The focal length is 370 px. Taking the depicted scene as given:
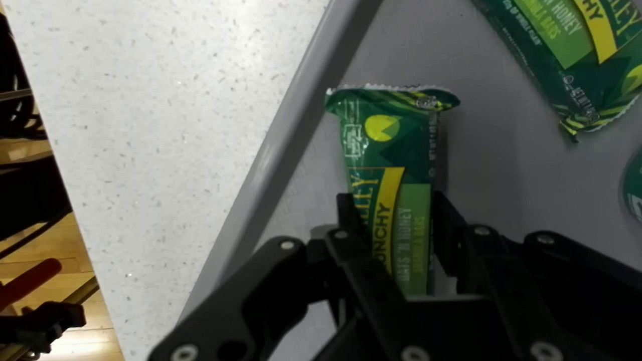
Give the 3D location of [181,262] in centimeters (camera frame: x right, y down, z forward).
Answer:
(-8.7, 5.3, 22.3)

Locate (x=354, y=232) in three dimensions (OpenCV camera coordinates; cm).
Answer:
(1.1, 2.0, 13.0)

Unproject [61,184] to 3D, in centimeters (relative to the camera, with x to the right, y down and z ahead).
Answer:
(-33.9, 1.0, 47.3)

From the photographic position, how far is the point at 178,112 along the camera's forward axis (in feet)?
0.643

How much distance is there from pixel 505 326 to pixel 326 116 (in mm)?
132

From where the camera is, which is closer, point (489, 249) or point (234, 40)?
point (489, 249)

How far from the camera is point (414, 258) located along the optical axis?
0.157 metres

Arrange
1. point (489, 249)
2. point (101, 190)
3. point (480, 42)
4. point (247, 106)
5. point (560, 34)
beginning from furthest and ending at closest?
point (101, 190) → point (247, 106) → point (480, 42) → point (560, 34) → point (489, 249)

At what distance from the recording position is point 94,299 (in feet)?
4.329

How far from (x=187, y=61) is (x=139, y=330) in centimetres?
17.6

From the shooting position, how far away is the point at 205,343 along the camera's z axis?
0.080 metres

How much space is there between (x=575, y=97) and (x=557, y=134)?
0.096 feet

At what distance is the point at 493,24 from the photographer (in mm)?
166

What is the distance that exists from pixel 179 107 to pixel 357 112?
0.104 meters

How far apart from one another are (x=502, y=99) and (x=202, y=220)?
17.4cm

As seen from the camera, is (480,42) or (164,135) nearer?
(480,42)

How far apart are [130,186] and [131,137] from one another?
0.029 meters

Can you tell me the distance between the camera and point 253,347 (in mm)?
81

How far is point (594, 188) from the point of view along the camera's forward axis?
18.7cm

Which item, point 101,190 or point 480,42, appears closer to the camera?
point 480,42

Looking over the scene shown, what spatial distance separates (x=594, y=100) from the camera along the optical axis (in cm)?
15.5

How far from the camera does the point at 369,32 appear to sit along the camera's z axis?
0.174 metres

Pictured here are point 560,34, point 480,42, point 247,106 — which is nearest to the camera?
point 560,34
